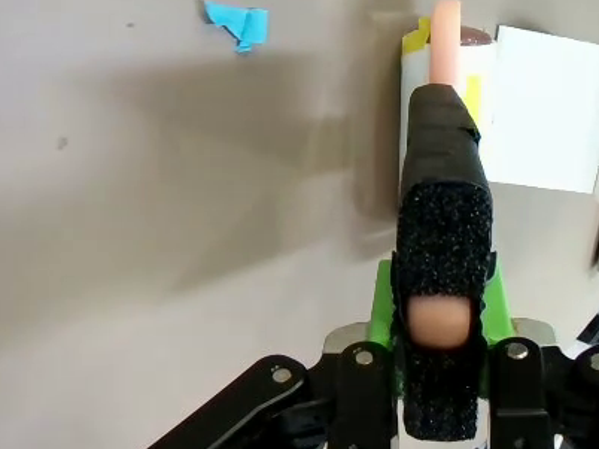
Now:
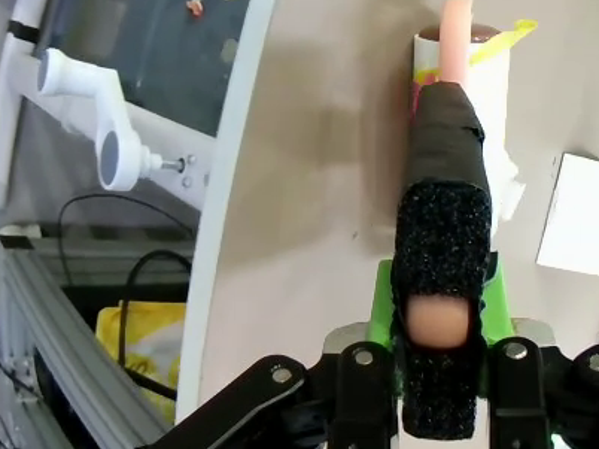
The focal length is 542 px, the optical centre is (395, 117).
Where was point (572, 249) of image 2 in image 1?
[524, 157]
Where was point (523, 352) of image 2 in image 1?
on the gripper
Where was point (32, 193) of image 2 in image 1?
out of view
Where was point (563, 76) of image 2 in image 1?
out of view
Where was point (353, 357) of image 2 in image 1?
on the gripper
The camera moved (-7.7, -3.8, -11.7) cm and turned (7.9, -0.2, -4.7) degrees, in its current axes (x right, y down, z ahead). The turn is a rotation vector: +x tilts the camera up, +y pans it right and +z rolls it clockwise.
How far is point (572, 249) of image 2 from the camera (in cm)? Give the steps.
In image 1: (524, 157)
Lens distortion: too large to triangulate
Estimated depth ≈ 45.8 cm
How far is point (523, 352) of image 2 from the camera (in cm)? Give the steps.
In image 1: it moves with the camera, so can't triangulate
Estimated depth ≈ 9.8 cm
